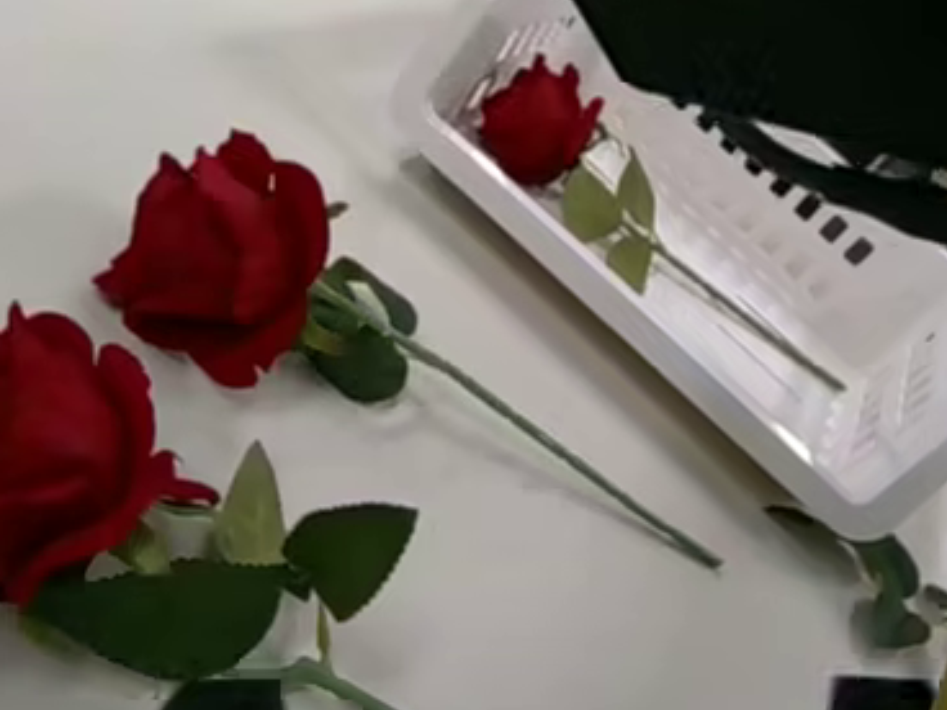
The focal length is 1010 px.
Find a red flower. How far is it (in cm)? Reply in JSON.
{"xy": [232, 261], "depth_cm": 35.4}
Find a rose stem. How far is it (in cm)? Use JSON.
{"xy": [322, 289], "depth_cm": 40.3}
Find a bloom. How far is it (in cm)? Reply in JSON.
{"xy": [42, 448], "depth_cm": 24.7}
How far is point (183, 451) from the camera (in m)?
0.352
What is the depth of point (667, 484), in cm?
51.4
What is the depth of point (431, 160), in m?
0.565
